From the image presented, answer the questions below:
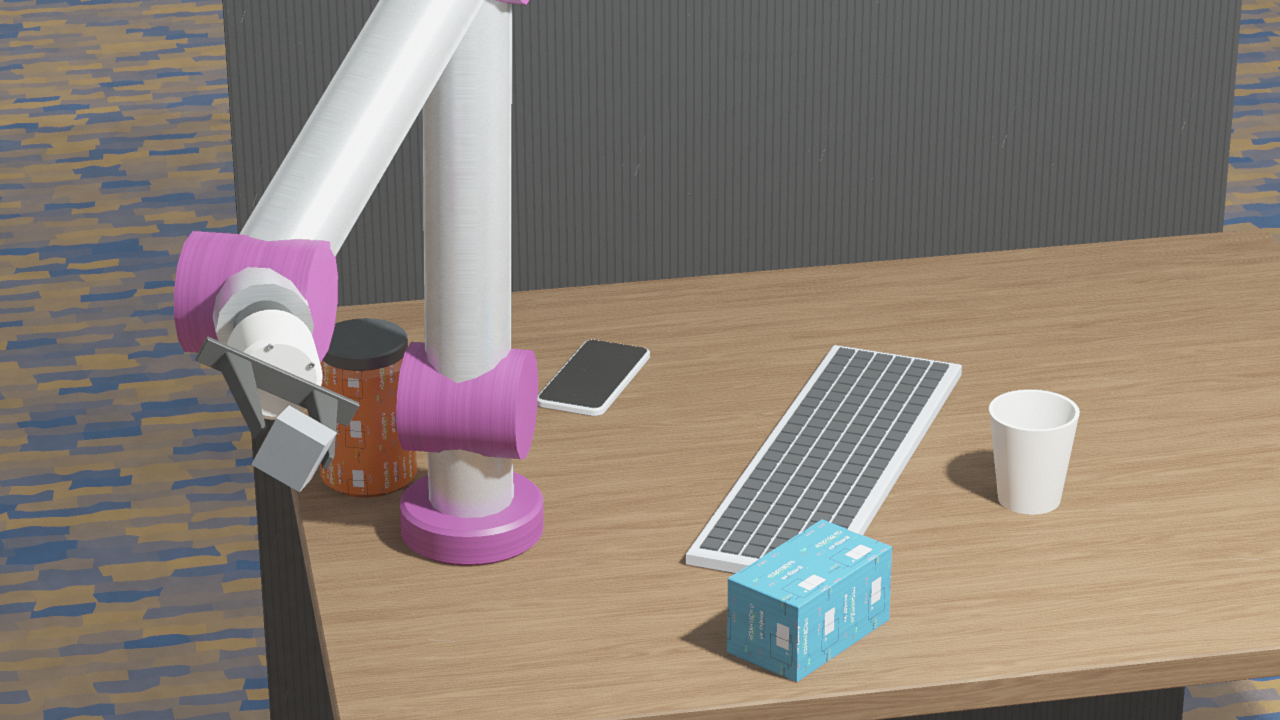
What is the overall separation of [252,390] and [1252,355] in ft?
4.067

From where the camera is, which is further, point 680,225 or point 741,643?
point 680,225

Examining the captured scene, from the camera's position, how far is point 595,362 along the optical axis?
122.53 inches

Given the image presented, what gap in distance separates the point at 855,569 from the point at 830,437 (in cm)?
34.1

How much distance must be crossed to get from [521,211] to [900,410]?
0.583m

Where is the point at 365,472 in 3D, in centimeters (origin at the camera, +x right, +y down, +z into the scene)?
(-24.7, 10.1, 286.9)

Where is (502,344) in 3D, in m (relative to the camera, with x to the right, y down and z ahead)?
(-0.118, -0.013, 2.733)

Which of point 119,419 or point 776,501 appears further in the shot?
point 119,419

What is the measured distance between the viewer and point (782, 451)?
9.604 ft

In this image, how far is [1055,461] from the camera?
9.274 feet

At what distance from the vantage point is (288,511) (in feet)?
11.516

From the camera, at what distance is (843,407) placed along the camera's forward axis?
3005 mm

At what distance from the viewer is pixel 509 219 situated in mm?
2710

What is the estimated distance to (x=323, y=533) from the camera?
2829 millimetres

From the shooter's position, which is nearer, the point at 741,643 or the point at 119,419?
the point at 741,643

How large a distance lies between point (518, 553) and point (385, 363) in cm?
21.0

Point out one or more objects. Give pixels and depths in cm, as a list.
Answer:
- cup (1032, 448): 281.4 cm
- block (294, 448): 219.6 cm

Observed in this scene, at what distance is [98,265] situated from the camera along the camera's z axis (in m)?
5.120
